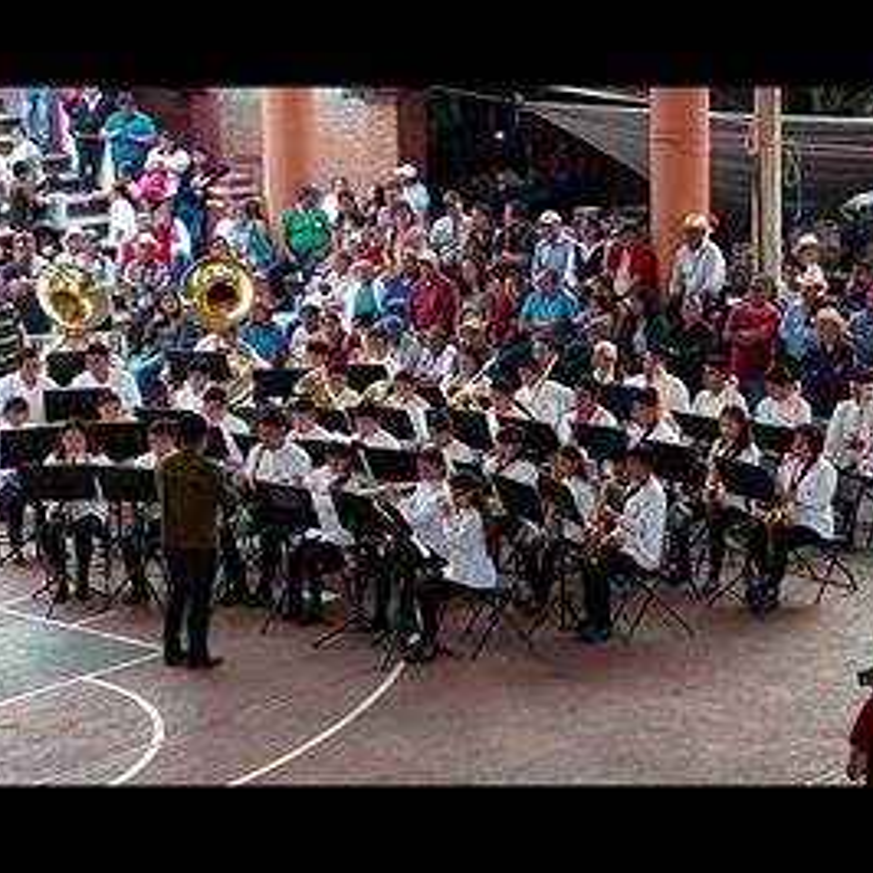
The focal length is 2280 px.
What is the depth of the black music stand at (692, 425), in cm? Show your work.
Edges: (672, 417), (718, 425)
Real span ≈ 35.9 cm
Apparent span = sqrt((718 - 672)^2 + (425 - 417)^2) = 47 px
Distance from the camera = focal length * real span / apparent span = 2280 * 35.9 / 47 = 1741.5 cm
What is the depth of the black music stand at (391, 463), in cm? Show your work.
Edges: (358, 448), (417, 454)
Real span ≈ 42.6 cm
Apparent span = sqrt((417 - 358)^2 + (454 - 448)^2) = 59 px
Distance from the camera = focal length * real span / apparent span = 2280 * 42.6 / 59 = 1646.2 cm
